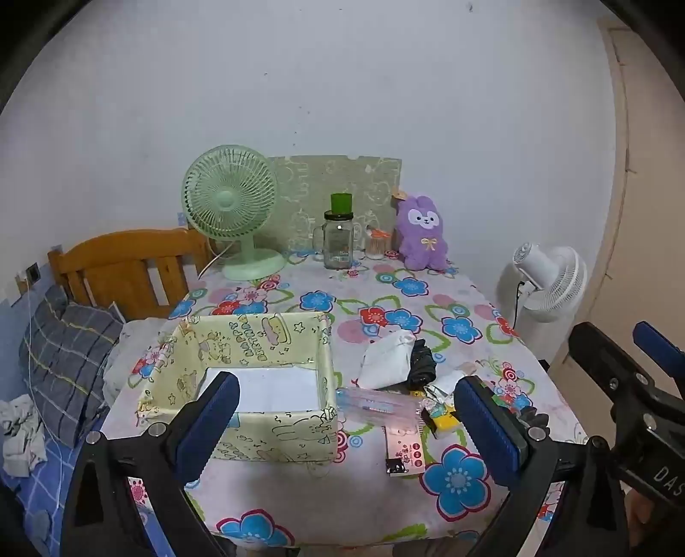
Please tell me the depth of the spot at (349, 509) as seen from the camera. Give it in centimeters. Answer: 20.0 cm
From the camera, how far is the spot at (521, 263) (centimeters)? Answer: 69.5 cm
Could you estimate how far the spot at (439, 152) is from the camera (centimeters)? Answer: 65.0 cm
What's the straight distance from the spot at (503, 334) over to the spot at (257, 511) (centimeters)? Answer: 49.1 cm
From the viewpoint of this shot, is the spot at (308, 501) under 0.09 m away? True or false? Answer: false
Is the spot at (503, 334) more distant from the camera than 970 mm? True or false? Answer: false
